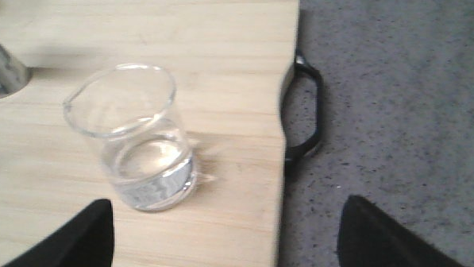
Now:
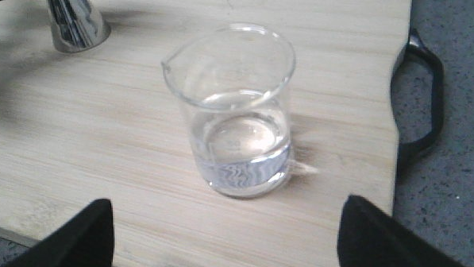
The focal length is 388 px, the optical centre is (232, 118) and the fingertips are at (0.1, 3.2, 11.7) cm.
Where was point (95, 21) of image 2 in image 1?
[15, 68]
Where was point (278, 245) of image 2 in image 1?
[186, 246]
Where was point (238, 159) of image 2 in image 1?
[146, 177]
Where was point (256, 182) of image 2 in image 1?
[166, 195]
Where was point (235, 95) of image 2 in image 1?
[133, 123]
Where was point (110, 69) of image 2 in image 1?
[32, 111]
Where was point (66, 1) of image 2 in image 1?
out of view
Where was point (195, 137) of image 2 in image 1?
[104, 164]
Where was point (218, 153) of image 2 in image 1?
[129, 174]
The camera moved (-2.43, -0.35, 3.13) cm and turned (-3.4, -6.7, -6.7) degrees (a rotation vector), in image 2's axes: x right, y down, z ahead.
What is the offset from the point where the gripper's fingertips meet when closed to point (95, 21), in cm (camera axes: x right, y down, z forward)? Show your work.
In image 1: (15, 68)
Lens distortion: small, but the parallax is too slight for a reliable depth
Depth ≈ 26.8 cm
Right of the camera = (x - centre x) * depth / focal length = (95 - 232) * 26.8 / 388 = -9.5 cm
Down from the camera = (y - centre y) * depth / focal length = (21 - 118) * 26.8 / 388 = -6.7 cm
Offset = (right, down, depth) - fingertips = (-9.5, -6.7, 26.8) - (0.1, 3.2, 11.7) = (-9.6, -9.9, 15.1) cm
Would closing now pinch that exact spot? no
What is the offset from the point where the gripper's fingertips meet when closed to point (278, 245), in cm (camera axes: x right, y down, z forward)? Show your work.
In image 1: (186, 246)
Lens distortion: small
With the camera's turn undone = (186, 246) rotated by (3.4, 6.7, 6.7) degrees = (219, 217)
Parallax in x = 219 - 278 = -59 px
Pixels from centre = 219 - 232 = -13 px
Depth = (focal length * move right - pixels from centre * move ahead) / parallax = (388 * (-2.43) - (-13) * 3.13) / (-59) = (-942.84 - (-40.69)) / (-59) = -902.15 / (-59) = 15.3 cm
Right of the camera = (x - centre x) * depth / focal length = (278 - 232) * 15.3 / 388 = 1.8 cm
Down from the camera = (y - centre y) * depth / focal length = (245 - 118) * 15.3 / 388 = 5.0 cm
Offset = (right, down, depth) - fingertips = (1.8, 5.0, 15.3) - (0.1, 3.2, 11.7) = (1.7, 1.8, 3.6) cm
Would closing now pinch that exact spot? no
